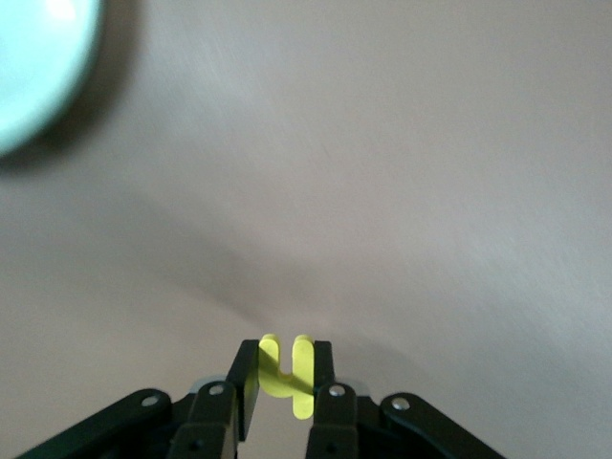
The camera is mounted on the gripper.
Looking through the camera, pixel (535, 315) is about 21.6 cm away.
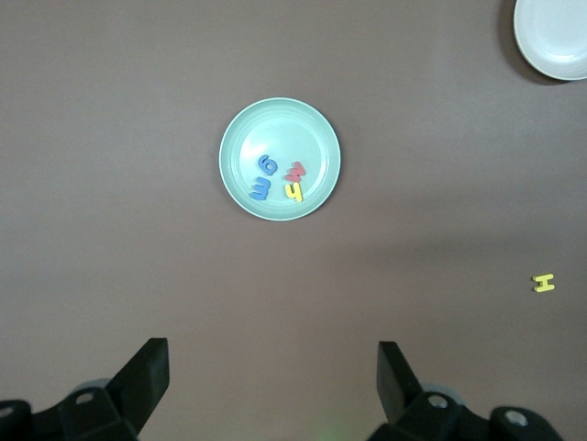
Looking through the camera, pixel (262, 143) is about 59.5 cm away.
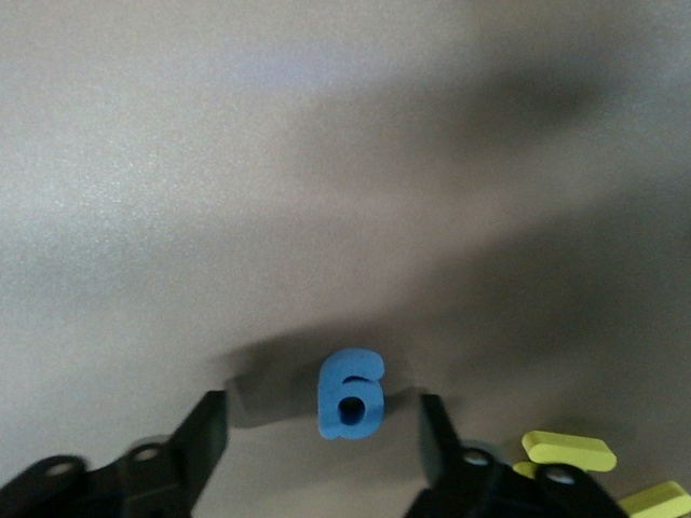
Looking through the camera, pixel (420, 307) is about 14.6 cm away.
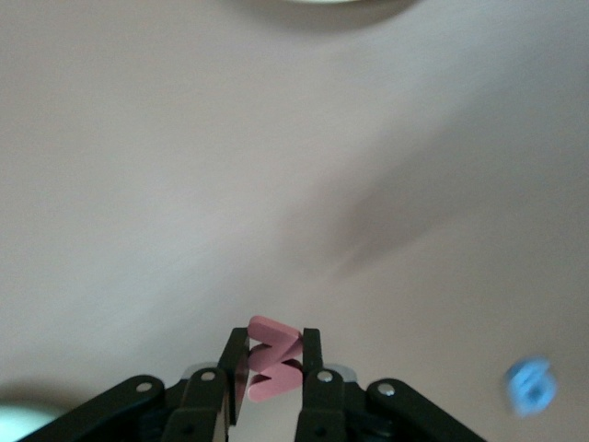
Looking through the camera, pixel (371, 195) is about 23.4 cm away.
